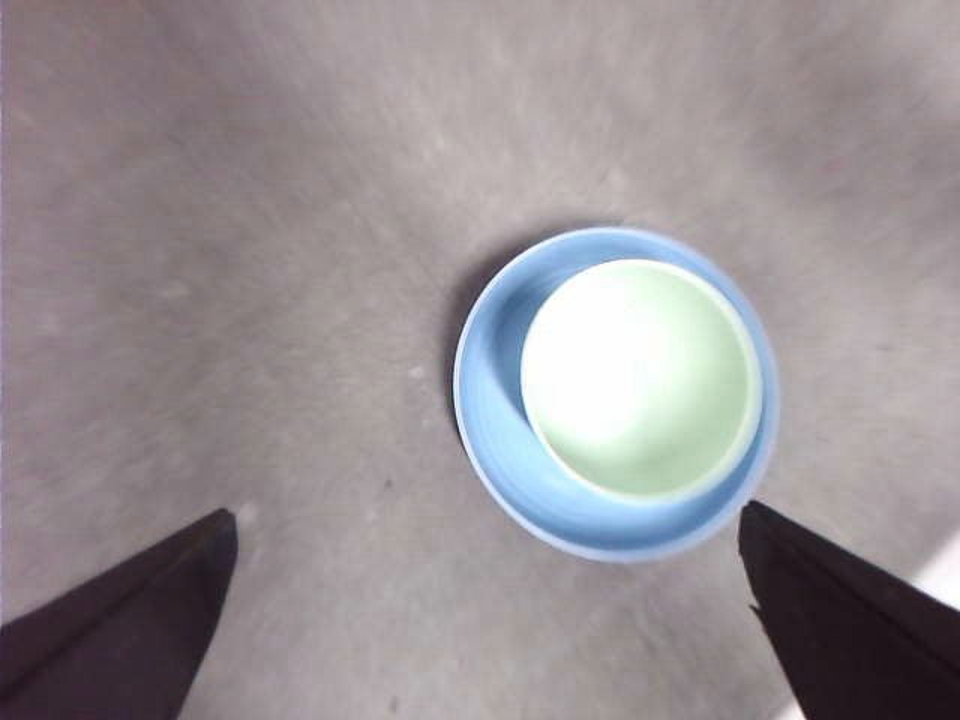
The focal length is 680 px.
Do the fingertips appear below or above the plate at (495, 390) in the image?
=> Below
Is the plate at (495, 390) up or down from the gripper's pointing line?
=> Down
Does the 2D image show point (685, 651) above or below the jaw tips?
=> Below
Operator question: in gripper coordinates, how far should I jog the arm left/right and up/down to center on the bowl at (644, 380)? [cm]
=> 9.7 cm to the right; 9.3 cm down
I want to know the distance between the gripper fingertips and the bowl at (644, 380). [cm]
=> Roughly 32.8 cm
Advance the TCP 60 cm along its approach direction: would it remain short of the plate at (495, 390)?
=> No
